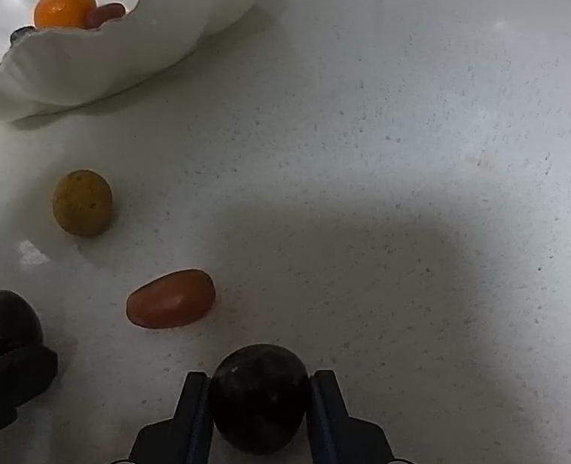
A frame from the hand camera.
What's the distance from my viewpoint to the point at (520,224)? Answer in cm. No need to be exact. 16 centimeters
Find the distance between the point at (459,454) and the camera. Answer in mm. 115 millimeters
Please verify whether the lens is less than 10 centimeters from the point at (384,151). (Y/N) N
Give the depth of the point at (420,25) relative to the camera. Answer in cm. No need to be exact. 26 centimeters
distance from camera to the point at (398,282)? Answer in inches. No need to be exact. 6 inches
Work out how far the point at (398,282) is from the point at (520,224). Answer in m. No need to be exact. 0.06 meters
